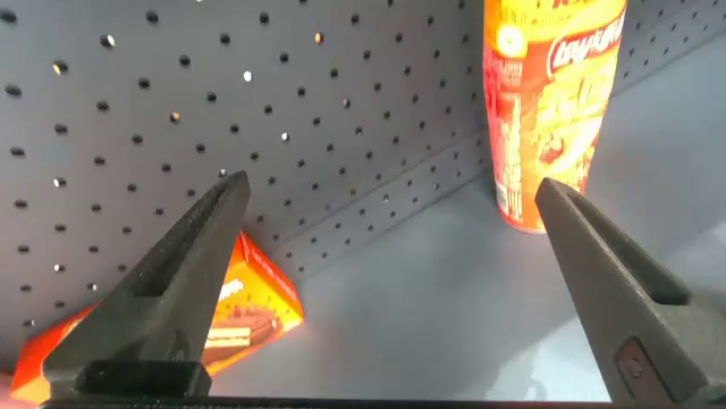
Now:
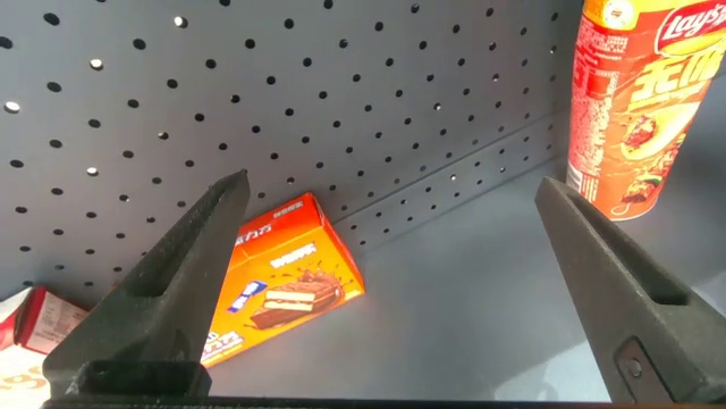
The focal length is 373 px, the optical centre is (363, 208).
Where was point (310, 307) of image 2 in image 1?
[247, 341]
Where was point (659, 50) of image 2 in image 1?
[552, 74]
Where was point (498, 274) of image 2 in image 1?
[435, 293]
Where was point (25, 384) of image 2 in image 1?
out of view
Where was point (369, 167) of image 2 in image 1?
[295, 195]
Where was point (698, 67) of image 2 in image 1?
[593, 88]
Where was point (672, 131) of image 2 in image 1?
[580, 146]
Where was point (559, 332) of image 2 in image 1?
[493, 349]
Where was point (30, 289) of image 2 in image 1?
out of view
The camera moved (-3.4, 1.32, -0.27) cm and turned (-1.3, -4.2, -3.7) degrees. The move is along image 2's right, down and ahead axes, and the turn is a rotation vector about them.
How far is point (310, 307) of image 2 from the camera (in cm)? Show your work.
Match in image 1: (247, 341)
Lens distortion: small
With the camera's turn undone = (247, 341) rotated by (1.3, 4.2, 3.7) degrees = (269, 322)
Parallax in x = 269 − 310 = -41 px
Pixels from centre = 269 − 363 = -94 px
Depth = (focal length × move right − pixels from centre × move ahead) ÷ parallax = (373 × (-3.4) − (-94) × (-0.27)) ÷ (-41) = (-1268.2 − 25.38) ÷ (-41) = -1293.58 ÷ (-41) = 31.6 cm
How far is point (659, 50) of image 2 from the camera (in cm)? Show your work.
Match in image 1: (552, 74)
Lens distortion: small
With the camera's turn undone = (552, 74) rotated by (1.3, 4.2, 3.7) degrees = (599, 72)
Parallax in x = 599 − 659 = -60 px
Pixels from centre = 599 − 363 = 236 px
Depth = (focal length × move right − pixels from centre × move ahead) ÷ parallax = (373 × (-3.4) − 236 × (-0.27)) ÷ (-60) = (-1268.2 − (-63.72)) ÷ (-60) = -1204.48 ÷ (-60) = 20.1 cm
